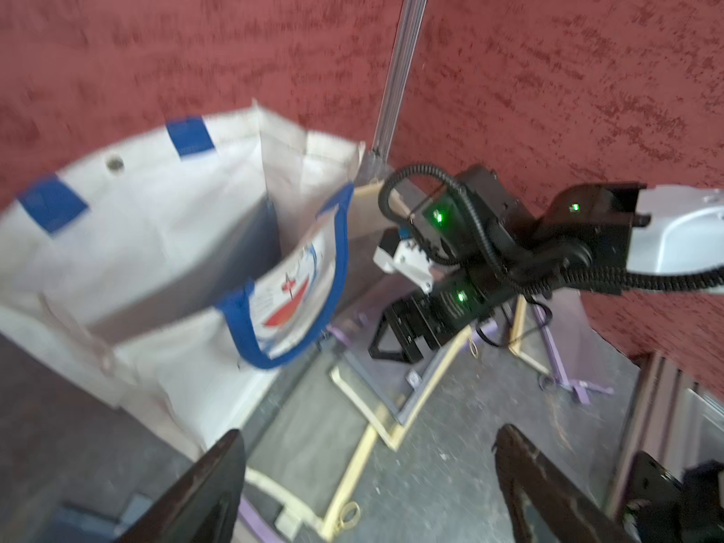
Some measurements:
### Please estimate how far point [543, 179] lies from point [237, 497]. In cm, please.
66.2 cm.

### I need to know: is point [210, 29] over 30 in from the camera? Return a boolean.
False

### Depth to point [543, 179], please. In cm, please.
57.7 cm.

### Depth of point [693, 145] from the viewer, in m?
0.414 m.

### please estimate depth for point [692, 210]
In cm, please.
18.3 cm.

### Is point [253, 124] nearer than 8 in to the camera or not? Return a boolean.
False

